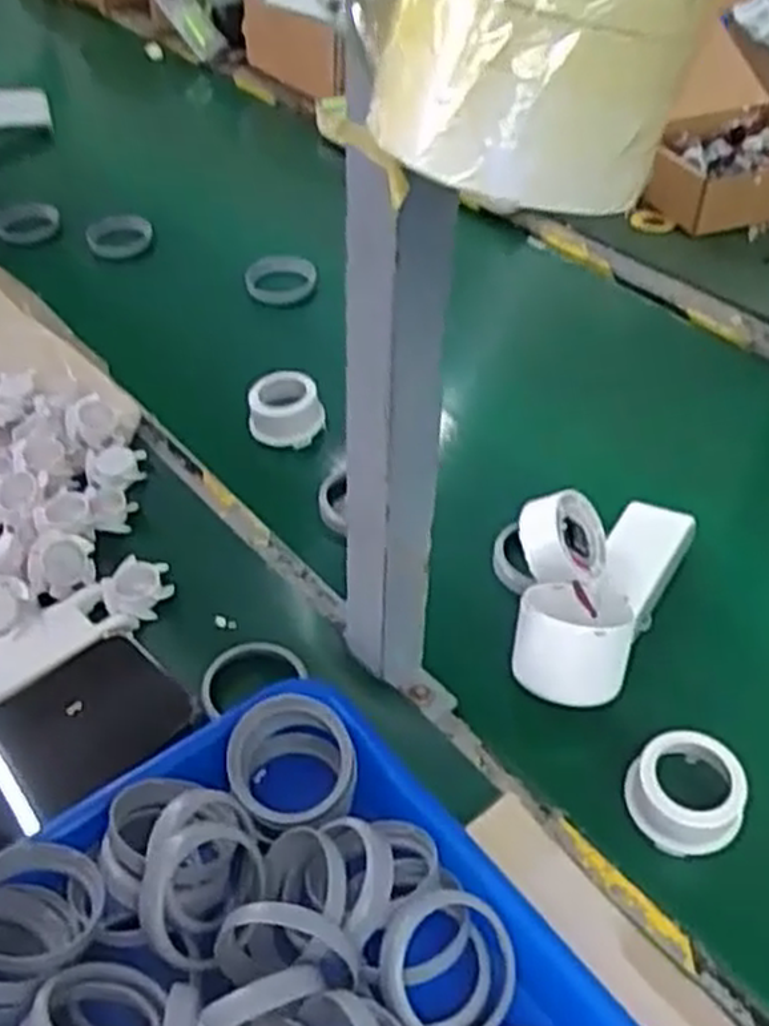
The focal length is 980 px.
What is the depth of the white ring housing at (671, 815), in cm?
46.4
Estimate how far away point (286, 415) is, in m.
0.670
